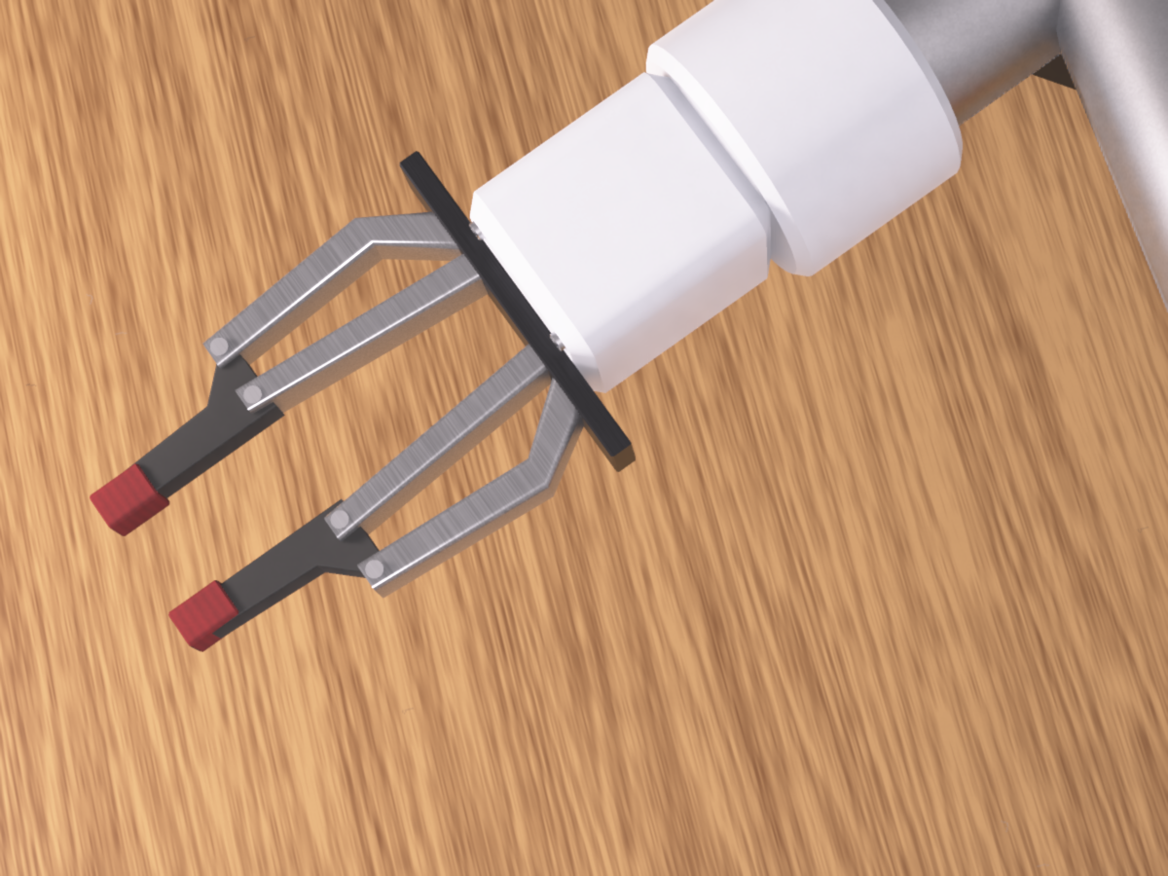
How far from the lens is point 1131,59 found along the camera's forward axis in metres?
0.623

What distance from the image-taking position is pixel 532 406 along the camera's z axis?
91.1cm

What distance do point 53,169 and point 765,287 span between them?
10.07 inches

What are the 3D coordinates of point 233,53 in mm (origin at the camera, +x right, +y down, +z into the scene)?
(-126, -139, 955)

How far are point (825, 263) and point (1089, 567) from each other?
0.901ft

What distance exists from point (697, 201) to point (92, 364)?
0.348 meters

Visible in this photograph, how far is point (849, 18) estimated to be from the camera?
2.068ft

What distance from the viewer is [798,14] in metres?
0.633

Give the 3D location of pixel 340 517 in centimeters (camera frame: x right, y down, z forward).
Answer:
(-5.9, 1.9, 64.2)

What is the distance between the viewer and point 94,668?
88.2 cm

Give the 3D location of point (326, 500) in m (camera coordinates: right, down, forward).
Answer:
(-0.087, 0.021, 0.901)

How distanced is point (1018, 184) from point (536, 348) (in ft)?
1.123

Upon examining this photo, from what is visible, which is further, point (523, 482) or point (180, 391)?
point (180, 391)

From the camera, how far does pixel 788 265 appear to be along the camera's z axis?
66.2 centimetres

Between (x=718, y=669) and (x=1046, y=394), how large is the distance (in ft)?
0.491

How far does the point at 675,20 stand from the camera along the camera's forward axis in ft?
3.145

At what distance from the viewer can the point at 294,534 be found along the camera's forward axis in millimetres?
646

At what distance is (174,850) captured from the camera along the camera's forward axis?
863 millimetres

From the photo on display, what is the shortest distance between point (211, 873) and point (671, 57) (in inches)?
13.79

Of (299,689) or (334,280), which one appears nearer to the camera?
(334,280)
